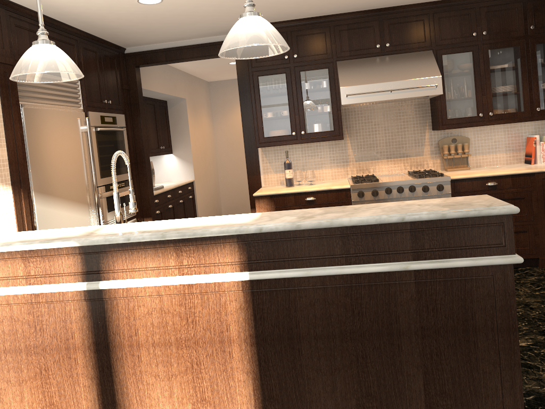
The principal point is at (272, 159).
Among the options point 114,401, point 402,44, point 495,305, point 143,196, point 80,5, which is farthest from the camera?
point 143,196

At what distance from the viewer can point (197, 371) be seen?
1.91 meters

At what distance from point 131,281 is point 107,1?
2.51 meters

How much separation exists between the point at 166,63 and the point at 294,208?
7.32 ft

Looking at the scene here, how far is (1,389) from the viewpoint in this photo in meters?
2.03

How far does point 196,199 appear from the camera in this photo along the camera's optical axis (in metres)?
7.34

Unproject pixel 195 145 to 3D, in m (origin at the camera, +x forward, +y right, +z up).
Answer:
(7.52, -1.24, 0.24)

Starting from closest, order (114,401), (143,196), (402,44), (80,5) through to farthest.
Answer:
(114,401)
(80,5)
(402,44)
(143,196)

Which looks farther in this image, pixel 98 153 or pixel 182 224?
pixel 98 153

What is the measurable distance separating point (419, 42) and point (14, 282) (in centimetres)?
402

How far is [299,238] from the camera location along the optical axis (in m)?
1.82

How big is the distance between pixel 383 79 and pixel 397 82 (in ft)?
0.43

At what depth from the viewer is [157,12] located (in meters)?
4.03

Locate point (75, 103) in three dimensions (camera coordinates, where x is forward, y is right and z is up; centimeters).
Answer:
(422, -177, 51)

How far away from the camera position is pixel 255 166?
5.18 m

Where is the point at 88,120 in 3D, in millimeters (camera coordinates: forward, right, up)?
(4245, -1666, 356)

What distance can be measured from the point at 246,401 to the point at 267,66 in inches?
137

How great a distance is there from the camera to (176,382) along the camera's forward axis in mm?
1929

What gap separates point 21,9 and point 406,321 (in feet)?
11.2

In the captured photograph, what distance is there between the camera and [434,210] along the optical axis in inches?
69.5

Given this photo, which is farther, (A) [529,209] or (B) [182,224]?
(A) [529,209]

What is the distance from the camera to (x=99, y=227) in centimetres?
218

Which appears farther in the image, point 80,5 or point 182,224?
point 80,5
